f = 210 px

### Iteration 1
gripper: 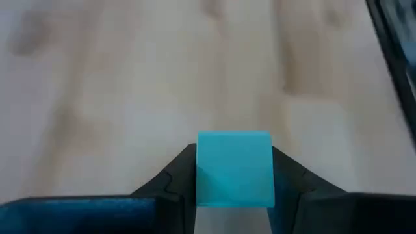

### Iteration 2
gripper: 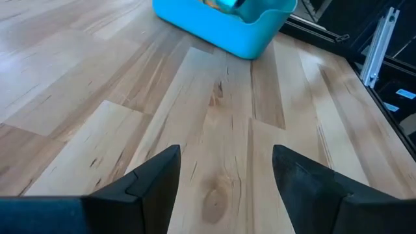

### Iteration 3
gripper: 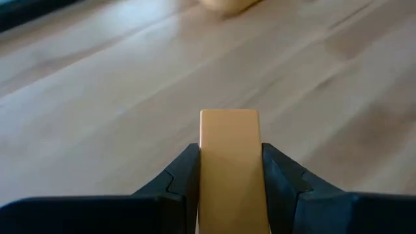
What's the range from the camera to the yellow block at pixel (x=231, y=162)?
Depth: 96 mm.
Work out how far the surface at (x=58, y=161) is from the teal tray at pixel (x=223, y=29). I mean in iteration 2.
Roughly 235 mm.
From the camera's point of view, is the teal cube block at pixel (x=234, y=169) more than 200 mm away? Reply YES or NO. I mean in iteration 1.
NO.
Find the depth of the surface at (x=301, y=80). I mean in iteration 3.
About 220 mm from the camera.
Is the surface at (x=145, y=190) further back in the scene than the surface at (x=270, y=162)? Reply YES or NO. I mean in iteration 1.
NO.
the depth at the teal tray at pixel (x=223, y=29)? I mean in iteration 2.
Estimated at 278 mm.
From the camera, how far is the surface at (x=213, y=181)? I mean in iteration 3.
I'd say 93 mm.
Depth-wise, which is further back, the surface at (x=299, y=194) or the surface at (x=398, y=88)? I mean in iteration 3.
Looks like the surface at (x=398, y=88).
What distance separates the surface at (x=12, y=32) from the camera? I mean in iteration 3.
The surface at (x=12, y=32) sits about 252 mm away.
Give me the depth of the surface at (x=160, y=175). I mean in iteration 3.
Maybe 71 mm.
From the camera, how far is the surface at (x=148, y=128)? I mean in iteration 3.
196 mm, roughly.
